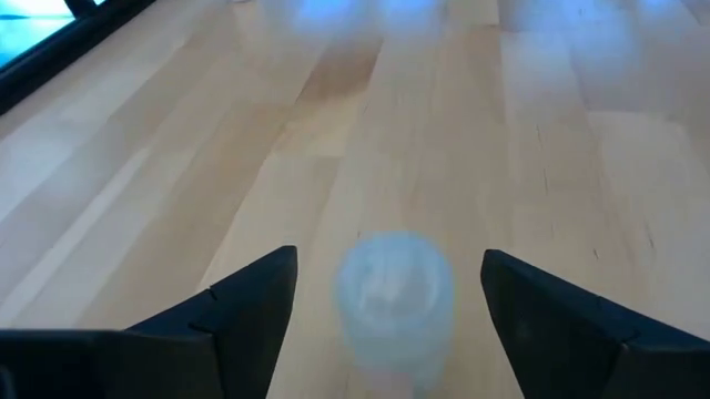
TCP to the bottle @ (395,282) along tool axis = 4.1 centimeters
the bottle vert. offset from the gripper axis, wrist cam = Down 3.2 centimeters
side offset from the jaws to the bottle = Right 0.6 centimeters
